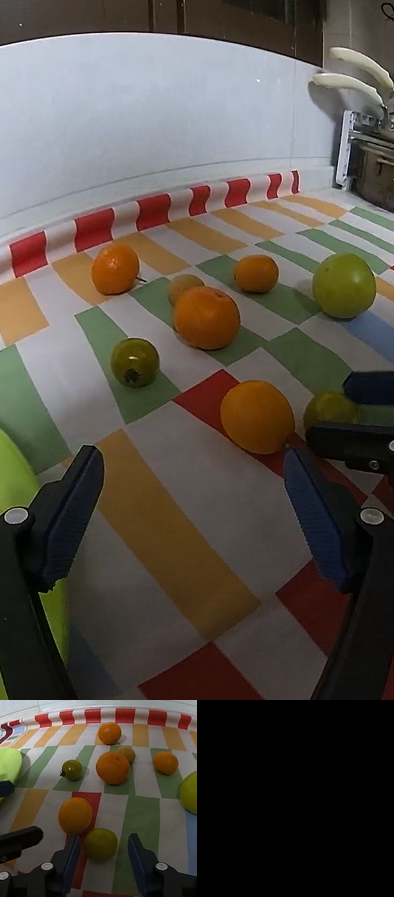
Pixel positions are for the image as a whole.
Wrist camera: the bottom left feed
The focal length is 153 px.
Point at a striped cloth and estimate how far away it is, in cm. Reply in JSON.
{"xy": [151, 814], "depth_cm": 15.8}
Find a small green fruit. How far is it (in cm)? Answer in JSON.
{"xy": [100, 844], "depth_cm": 11.8}
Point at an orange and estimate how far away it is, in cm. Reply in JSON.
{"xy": [75, 815], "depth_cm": 13.4}
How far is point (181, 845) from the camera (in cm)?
13.0
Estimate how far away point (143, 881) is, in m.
0.070
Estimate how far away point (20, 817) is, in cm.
16.5
